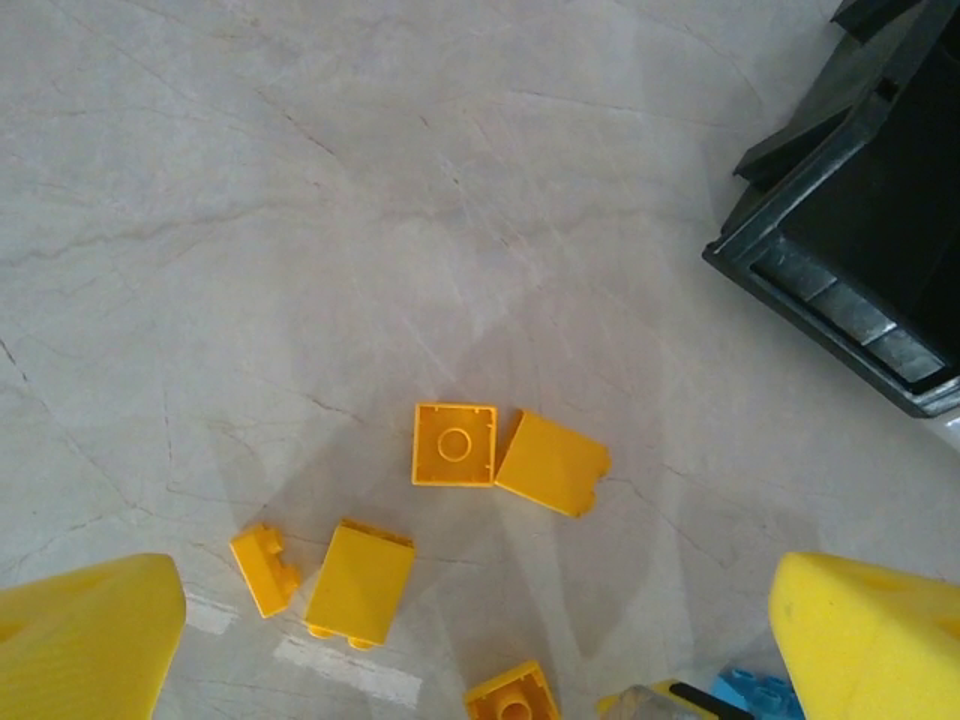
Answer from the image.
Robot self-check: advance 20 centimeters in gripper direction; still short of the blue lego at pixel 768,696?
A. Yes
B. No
B
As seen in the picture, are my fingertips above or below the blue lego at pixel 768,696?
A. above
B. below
A
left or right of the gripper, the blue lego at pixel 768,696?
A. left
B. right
B
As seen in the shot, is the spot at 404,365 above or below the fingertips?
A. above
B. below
A
